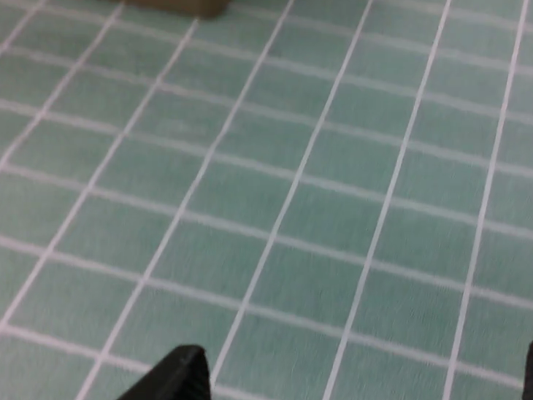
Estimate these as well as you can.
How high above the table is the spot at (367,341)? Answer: Around 0.0cm.
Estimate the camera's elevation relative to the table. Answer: Around 26.5cm.
